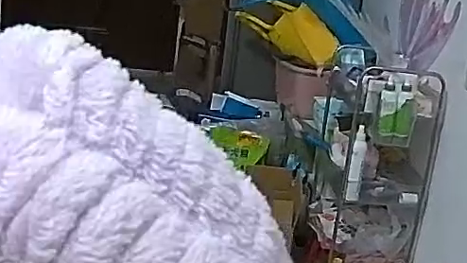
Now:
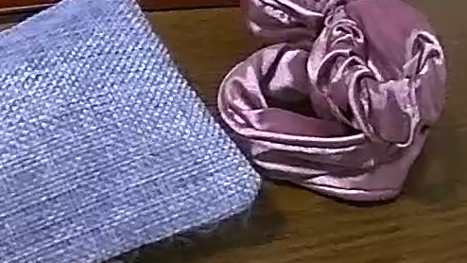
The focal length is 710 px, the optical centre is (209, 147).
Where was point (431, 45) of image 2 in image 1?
out of view
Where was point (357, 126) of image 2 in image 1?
out of view
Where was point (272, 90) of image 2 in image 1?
out of view
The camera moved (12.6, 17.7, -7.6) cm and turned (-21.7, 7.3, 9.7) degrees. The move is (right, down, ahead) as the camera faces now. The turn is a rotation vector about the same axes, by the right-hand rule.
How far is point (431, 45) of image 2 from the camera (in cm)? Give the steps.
Match in image 1: out of view, so can't triangulate
Estimated depth ≈ 18.8 cm
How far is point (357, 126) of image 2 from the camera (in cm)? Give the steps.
Match in image 1: out of view, so can't triangulate
Estimated depth ≈ 19.9 cm
